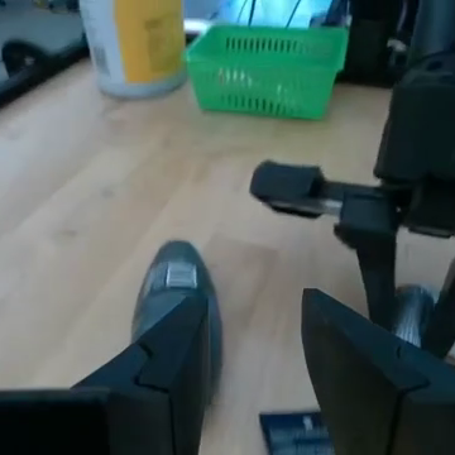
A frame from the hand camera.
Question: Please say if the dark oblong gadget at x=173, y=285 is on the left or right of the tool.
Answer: left

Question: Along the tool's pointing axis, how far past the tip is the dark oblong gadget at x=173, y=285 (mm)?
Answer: 90

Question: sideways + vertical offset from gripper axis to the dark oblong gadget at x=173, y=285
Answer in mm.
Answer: 31 left / 41 down

